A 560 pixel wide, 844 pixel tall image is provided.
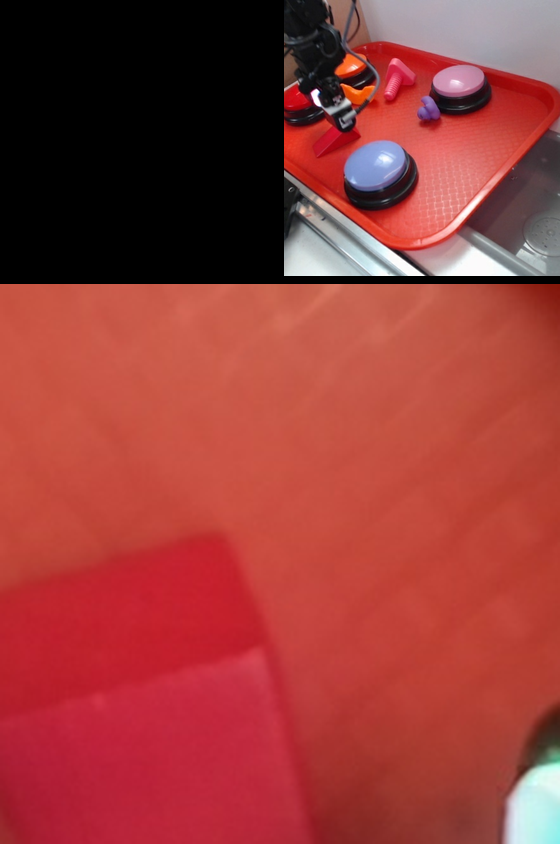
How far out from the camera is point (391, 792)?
104mm

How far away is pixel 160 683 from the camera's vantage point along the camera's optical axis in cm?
7.5

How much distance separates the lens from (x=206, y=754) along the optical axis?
3.12 inches

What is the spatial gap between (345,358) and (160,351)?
2.2cm

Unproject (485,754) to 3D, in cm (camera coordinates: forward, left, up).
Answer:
(10.5, -2.5, -2.3)

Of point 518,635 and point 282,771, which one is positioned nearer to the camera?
point 282,771

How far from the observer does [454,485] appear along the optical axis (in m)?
0.104

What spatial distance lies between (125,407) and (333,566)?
31 mm

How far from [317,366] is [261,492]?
17 millimetres

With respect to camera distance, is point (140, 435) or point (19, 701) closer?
point (19, 701)

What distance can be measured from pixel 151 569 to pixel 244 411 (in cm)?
2.2

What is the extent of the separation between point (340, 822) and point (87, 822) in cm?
3.5

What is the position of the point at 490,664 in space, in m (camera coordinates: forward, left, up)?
(0.105, -0.026, -0.012)

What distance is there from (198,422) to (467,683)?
0.046 metres

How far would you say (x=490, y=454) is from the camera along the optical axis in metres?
0.104

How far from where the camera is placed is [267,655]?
0.076 metres

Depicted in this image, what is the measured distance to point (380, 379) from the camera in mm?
102

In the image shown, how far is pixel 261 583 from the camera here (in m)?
0.101

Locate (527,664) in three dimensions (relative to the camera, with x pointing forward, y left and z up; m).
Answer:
(0.106, -0.031, -0.013)

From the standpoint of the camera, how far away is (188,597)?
86 mm
